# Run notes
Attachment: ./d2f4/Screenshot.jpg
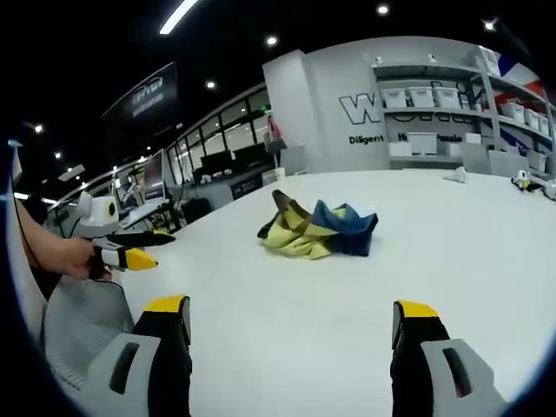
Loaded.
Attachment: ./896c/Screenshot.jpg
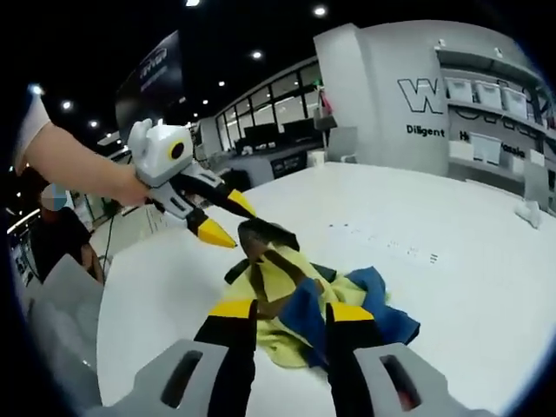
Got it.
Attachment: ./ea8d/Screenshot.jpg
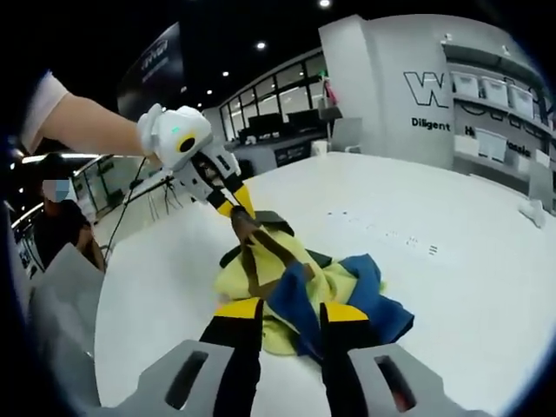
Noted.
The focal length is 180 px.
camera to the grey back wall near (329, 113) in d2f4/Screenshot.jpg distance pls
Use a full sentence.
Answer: The grey back wall near (329, 113) in d2f4/Screenshot.jpg has a depth from the camera of 2.44 m.
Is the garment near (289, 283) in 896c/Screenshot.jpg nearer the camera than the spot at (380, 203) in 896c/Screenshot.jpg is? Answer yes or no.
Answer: yes
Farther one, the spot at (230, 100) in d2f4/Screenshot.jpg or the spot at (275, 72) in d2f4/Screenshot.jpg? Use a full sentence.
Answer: When the spot at (230, 100) in d2f4/Screenshot.jpg and the spot at (275, 72) in d2f4/Screenshot.jpg are compared by camera distance, the farther is the spot at (230, 100) in d2f4/Screenshot.jpg.
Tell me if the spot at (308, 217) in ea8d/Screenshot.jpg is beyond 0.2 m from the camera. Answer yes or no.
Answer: yes
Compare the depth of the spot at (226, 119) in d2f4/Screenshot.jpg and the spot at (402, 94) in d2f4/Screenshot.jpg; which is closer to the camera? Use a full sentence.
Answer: Of the spot at (226, 119) in d2f4/Screenshot.jpg and the spot at (402, 94) in d2f4/Screenshot.jpg, the camera is closer to the spot at (402, 94) in d2f4/Screenshot.jpg.
